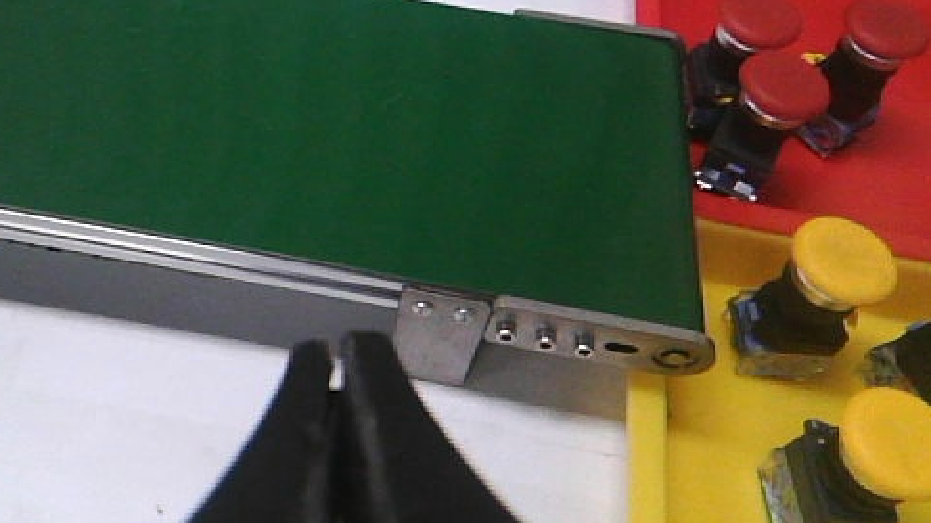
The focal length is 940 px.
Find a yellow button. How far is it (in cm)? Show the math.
Pixel: (897, 443)
Edges: (896, 389), (896, 499)
Size in the image = 499 − 389 = 110 px
True size ≈ 3.6 cm
Distance from the camera = focal length × true size / size in the image = 940 × 3.6 / 110 = 30.8 cm
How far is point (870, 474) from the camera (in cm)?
30.6
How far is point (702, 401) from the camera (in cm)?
39.3
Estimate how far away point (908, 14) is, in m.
0.44
